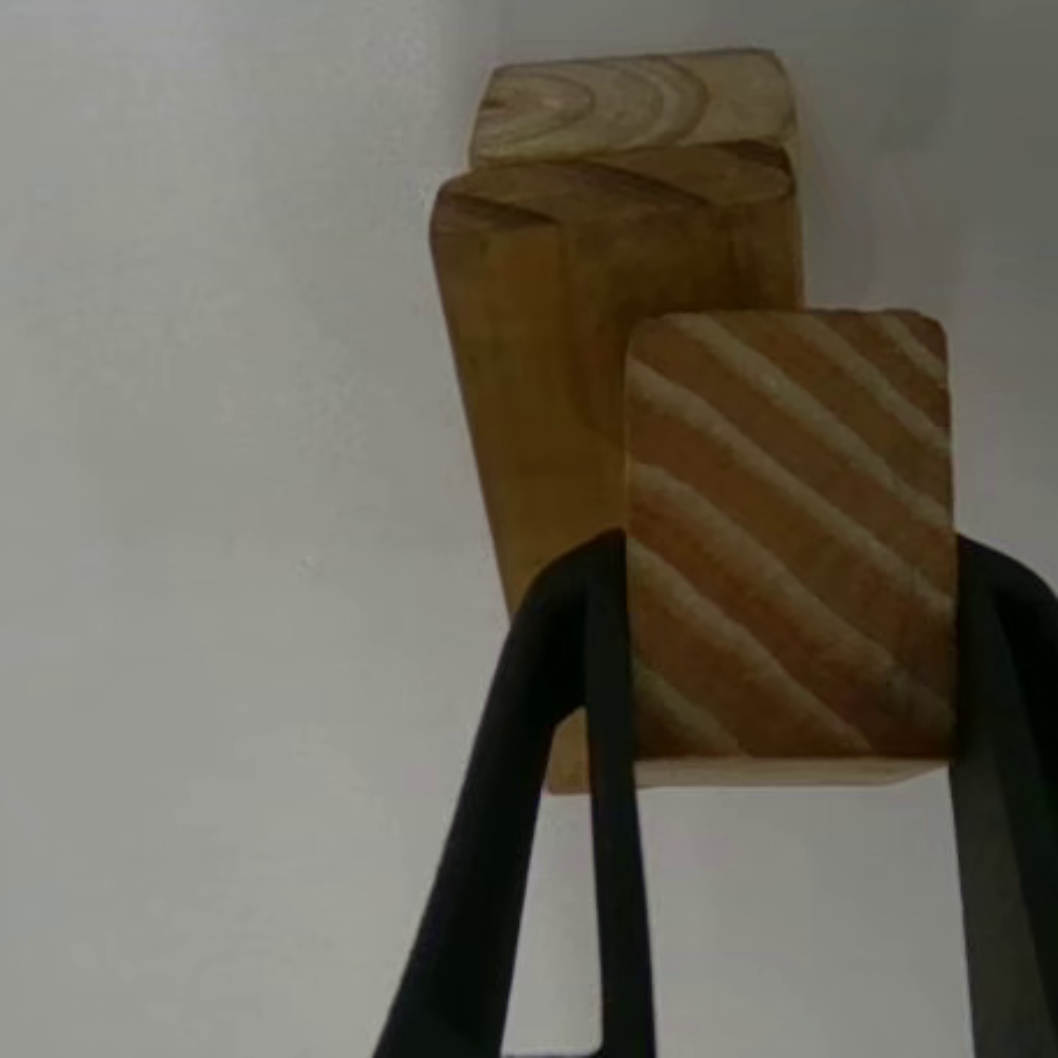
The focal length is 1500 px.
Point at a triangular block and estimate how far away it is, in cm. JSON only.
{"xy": [790, 495], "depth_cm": 10.9}
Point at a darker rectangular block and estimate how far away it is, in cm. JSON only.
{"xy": [537, 330], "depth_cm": 11.5}
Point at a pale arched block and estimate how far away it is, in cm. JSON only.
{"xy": [636, 105], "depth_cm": 13.3}
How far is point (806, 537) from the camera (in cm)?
10.9
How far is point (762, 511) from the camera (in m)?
0.109
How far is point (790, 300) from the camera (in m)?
0.114
